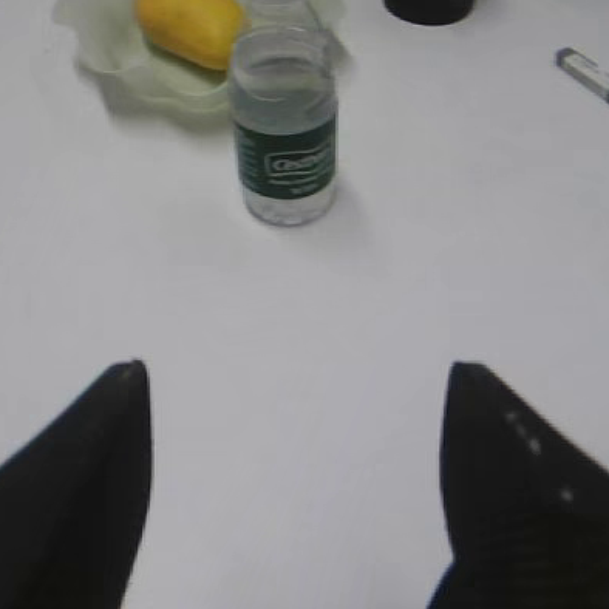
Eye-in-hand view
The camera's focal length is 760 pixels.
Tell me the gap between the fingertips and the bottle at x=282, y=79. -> Close to 11.6 inches.
